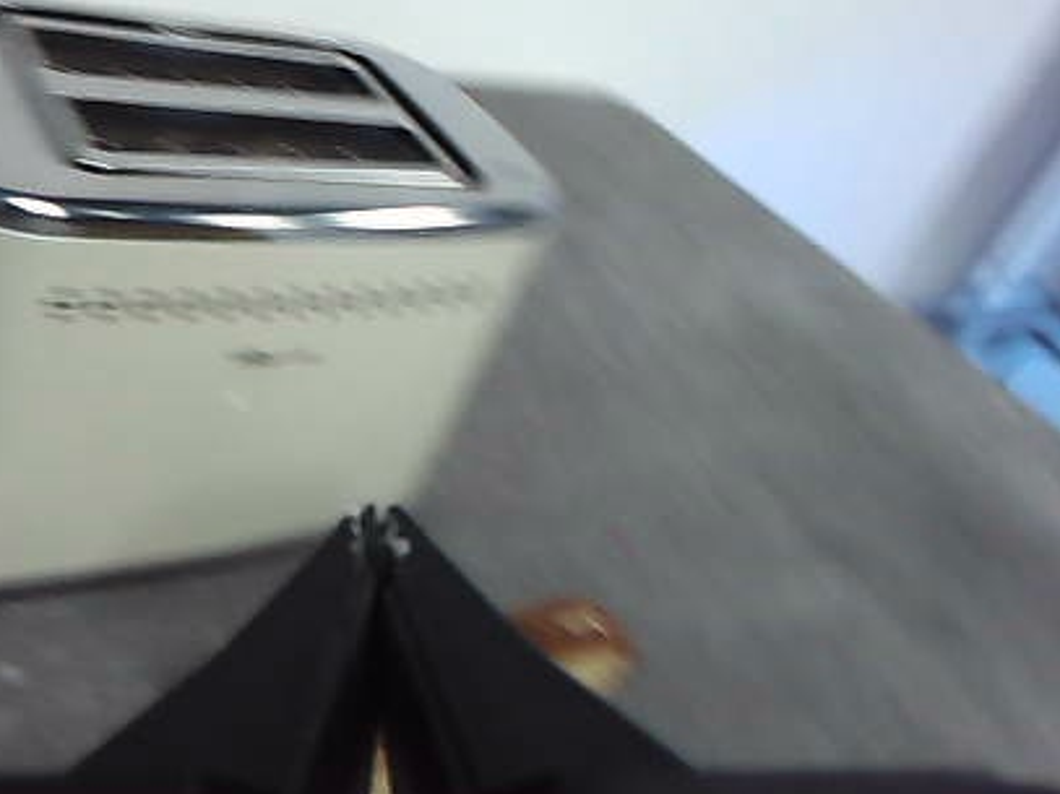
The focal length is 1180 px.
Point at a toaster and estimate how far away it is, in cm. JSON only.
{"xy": [175, 282], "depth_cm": 36.6}
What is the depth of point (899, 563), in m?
0.65
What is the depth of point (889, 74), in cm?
129.4
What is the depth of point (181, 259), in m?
0.36
